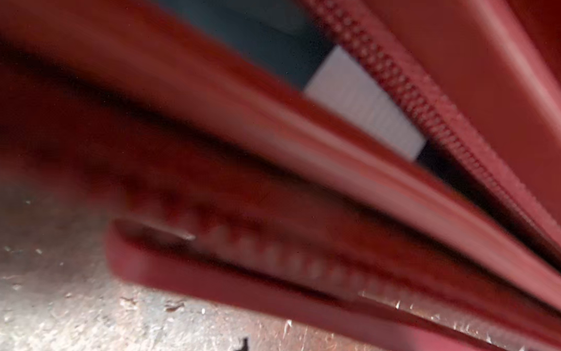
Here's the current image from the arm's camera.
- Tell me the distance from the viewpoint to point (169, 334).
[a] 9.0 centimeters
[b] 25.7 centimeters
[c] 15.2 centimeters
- c
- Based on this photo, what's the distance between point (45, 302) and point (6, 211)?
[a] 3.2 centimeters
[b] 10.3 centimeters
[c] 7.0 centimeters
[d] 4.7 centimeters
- a
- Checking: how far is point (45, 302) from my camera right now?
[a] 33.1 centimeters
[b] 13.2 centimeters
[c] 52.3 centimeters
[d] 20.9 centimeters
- b
